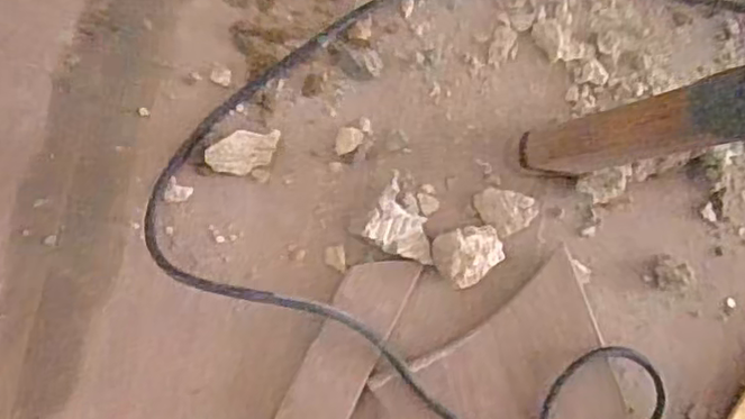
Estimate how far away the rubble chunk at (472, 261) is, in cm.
45.0
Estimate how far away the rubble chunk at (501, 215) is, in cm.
45.9
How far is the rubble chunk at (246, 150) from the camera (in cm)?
44.6
